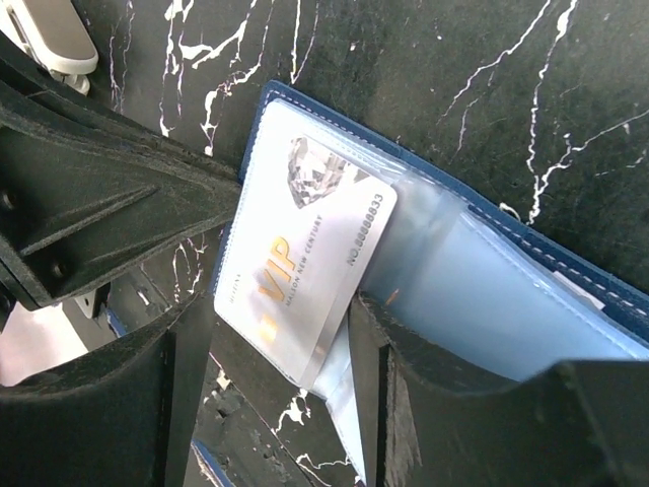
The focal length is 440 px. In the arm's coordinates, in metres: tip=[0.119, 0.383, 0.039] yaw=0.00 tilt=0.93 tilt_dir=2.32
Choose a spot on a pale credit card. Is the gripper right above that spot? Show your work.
Pale credit card: at (316, 205)
Going straight down, the gripper lands at: (285, 296)
Gap right in the image: about 0.010 m
Gap up in the image: about 0.032 m
Image right, in the arm's axes = (cos(yaw), sin(yaw)) = (cos(0.00), sin(0.00)) = (1.000, 0.000)
Image up, in the arm's axes = (-sin(yaw), cos(yaw)) = (0.000, 1.000)
Move = gap right * image right + gap up * image up = 0.010 * (1.000, 0.000) + 0.032 * (0.000, 1.000) = (0.010, 0.032) m
Goal = tip + move = (0.119, 0.383) + (0.010, 0.032) = (0.129, 0.415) m
Length of the move = sqrt(0.010^2 + 0.032^2) = 0.034 m
Lined up (within 0.02 m)? 0.034 >= 0.02, so no
